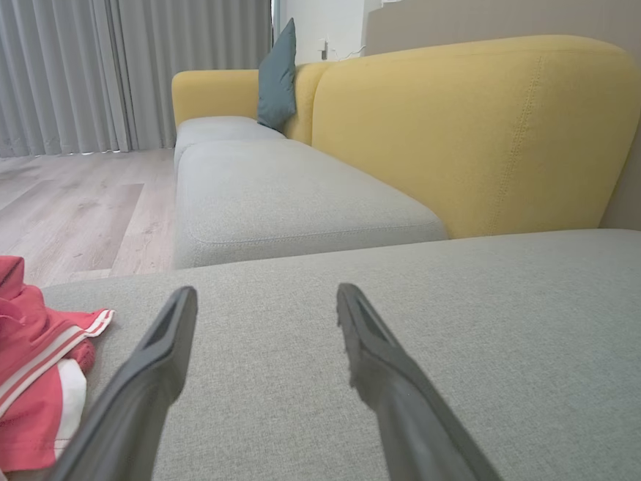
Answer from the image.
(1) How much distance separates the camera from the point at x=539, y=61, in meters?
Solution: Roughly 0.69 m
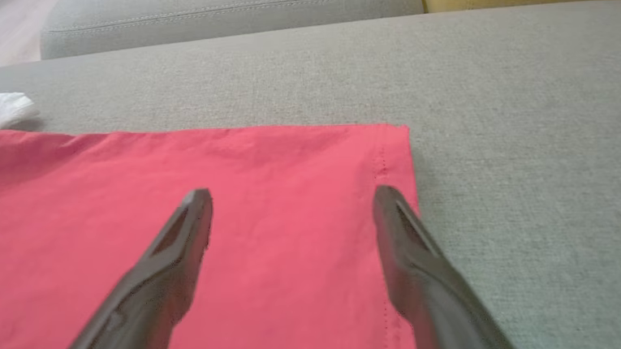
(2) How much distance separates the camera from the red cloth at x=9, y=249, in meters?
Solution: Roughly 0.20 m
